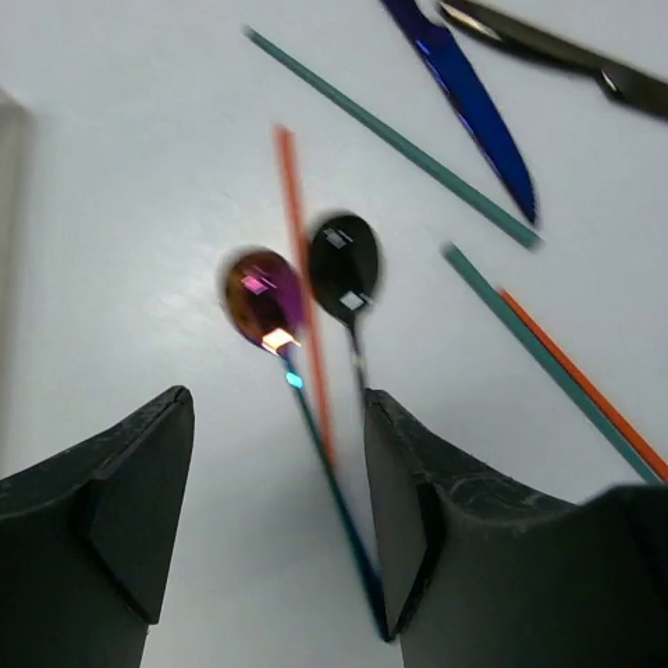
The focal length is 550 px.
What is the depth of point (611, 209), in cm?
28.0
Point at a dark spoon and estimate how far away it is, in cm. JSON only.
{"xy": [345, 260], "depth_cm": 26.5}
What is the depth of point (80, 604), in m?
0.074
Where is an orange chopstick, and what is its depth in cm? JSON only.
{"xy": [297, 237], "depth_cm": 28.6}
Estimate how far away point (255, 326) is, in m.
0.271
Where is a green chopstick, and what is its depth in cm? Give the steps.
Position in the image: (390, 139)
Endpoints: (247, 26), (538, 244)
Span in the image = √((538 - 247)² + (244 - 26)²) = 364 px
True span ≈ 19.1 cm
Depth = focal length × true span / span in the image = 550 × 19.1 / 364 = 28.9 cm
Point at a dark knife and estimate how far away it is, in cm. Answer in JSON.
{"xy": [613, 77], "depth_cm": 27.6}
